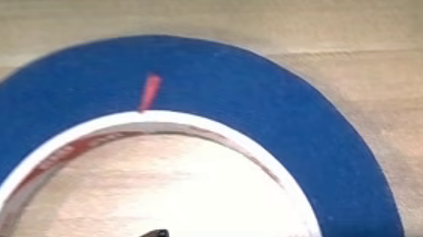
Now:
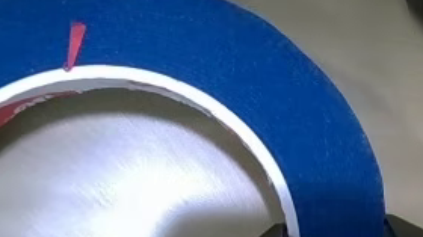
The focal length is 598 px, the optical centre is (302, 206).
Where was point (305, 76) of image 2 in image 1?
moved
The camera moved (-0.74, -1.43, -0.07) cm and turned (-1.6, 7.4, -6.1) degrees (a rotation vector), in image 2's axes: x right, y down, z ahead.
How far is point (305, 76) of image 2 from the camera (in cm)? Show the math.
Same point in image 1: it moved, so can't triangulate
Depth ≈ 13.1 cm
